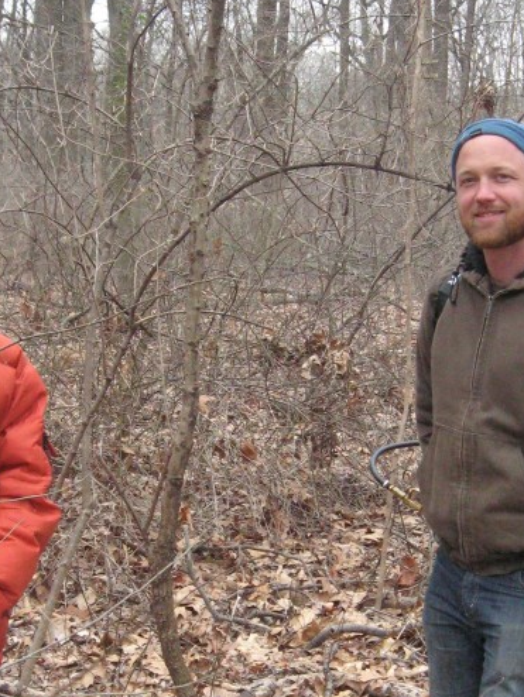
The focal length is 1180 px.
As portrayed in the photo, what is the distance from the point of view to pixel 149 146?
21.7ft

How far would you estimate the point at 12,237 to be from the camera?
286 inches

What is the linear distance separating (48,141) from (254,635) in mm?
3244

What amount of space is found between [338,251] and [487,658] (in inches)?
191

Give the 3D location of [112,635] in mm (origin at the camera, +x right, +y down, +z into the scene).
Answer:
(-690, 1324, 5312)

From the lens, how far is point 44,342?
5.90 meters

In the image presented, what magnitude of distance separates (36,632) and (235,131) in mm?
3327

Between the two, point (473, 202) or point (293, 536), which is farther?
point (293, 536)

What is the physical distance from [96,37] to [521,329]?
181 inches

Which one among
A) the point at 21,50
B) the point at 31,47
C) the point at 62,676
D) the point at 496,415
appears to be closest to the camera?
the point at 496,415

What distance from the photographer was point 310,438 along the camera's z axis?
23.8ft

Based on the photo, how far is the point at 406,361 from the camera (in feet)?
24.2

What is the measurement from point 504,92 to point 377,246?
1.30 meters

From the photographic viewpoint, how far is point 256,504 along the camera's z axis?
22.4ft

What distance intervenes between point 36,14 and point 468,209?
7.07 metres

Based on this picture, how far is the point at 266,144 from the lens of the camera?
5.82m

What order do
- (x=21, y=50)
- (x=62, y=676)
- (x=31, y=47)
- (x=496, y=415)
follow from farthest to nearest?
1. (x=31, y=47)
2. (x=21, y=50)
3. (x=62, y=676)
4. (x=496, y=415)

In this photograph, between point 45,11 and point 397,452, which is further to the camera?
point 45,11

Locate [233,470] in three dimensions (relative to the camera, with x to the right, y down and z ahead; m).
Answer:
(-0.17, 0.73, 6.94)

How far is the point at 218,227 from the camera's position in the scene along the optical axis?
8001mm

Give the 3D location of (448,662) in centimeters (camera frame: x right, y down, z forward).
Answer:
(47, 79, 291)

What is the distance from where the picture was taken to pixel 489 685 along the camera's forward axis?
2734mm
